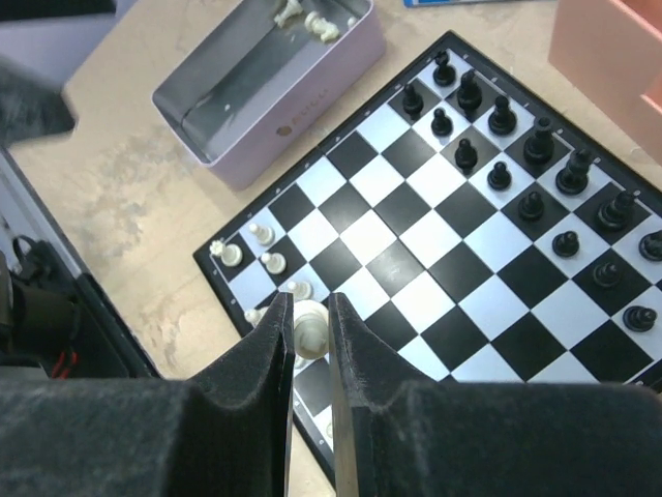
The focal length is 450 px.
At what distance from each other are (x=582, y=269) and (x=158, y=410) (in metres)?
0.304

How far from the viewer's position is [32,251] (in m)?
0.454

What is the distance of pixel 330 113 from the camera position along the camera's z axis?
1.299 feet

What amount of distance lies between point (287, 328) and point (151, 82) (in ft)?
1.509

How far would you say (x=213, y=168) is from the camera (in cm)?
36.3

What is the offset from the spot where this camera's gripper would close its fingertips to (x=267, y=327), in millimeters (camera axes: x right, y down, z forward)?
(-9, 1, -41)

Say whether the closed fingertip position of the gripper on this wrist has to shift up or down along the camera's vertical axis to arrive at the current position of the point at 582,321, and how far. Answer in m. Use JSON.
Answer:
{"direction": "down", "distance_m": 0.027}

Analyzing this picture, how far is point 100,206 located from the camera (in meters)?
0.456

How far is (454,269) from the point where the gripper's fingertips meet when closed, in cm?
18.4

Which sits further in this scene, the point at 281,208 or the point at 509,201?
the point at 281,208

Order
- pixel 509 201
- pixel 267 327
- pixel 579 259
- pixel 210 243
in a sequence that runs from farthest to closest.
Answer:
pixel 210 243, pixel 509 201, pixel 579 259, pixel 267 327

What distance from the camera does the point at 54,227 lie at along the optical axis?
46.8 cm

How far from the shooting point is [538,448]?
0.103 feet

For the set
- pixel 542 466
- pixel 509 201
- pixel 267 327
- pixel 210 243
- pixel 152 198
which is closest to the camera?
pixel 542 466

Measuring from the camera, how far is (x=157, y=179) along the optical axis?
441 millimetres

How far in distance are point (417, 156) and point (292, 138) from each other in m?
0.116

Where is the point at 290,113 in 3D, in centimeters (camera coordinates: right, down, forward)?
(-3.4, -11.1, 37.1)

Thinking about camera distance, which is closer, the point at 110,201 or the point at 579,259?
the point at 579,259

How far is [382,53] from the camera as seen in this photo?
15.47 inches

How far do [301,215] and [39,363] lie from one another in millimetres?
271

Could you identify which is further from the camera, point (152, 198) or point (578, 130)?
point (152, 198)

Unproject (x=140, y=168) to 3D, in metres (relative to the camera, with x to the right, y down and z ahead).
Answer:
(-0.195, -0.082, 0.452)

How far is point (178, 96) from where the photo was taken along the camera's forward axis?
425 mm

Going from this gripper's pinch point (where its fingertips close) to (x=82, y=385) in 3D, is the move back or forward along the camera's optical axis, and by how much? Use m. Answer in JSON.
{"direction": "back", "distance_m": 0.116}

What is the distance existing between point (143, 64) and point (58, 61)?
13.4 centimetres

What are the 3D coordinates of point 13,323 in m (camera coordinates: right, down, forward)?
(-0.252, 0.059, 0.344)

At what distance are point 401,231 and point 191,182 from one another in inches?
8.42
